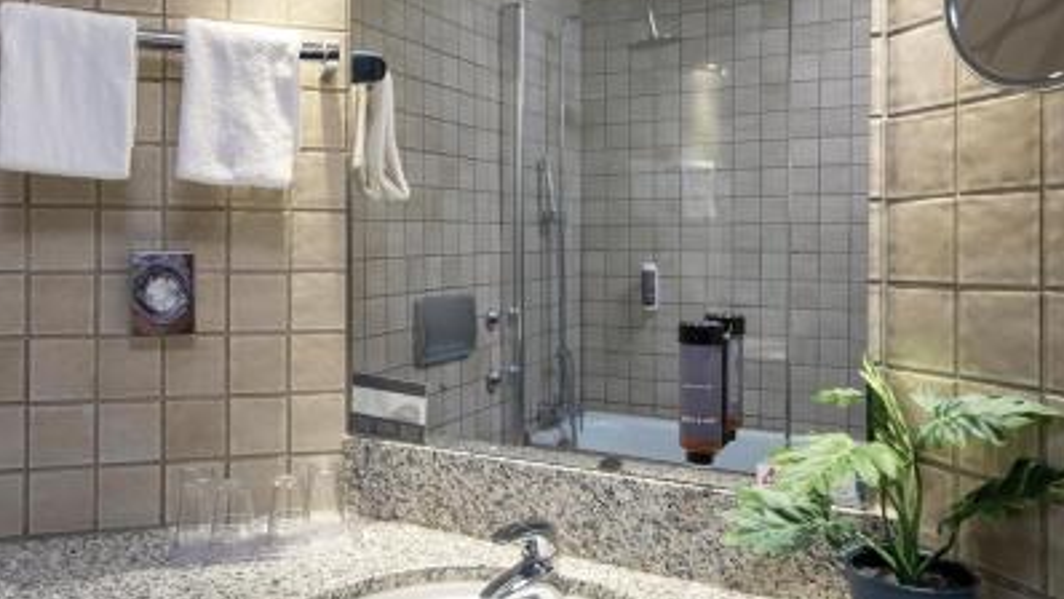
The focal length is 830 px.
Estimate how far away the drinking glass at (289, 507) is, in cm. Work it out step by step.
Edge pixels: (293, 473), (284, 540)
Physical size ~ 10.5 cm
Size in the image = sqrt((293 - 284)**2 + (540 - 473)**2) = 68 px
Depth = focal length * physical size / size in the image = 830 * 10.5 / 68 = 128.2 cm
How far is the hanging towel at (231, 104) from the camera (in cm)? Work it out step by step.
Edge pixels: (238, 23), (238, 187)
Physical size ~ 24.1 cm
Size in the image = 187 - 23 = 164 px
Depth = focal length * physical size / size in the image = 830 * 24.1 / 164 = 122.0 cm
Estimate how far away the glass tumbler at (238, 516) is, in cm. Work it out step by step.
Edge pixels: (236, 478), (236, 556)
Physical size ~ 11.9 cm
Size in the image = 556 - 478 = 78 px
Depth = focal length * physical size / size in the image = 830 * 11.9 / 78 = 126.6 cm
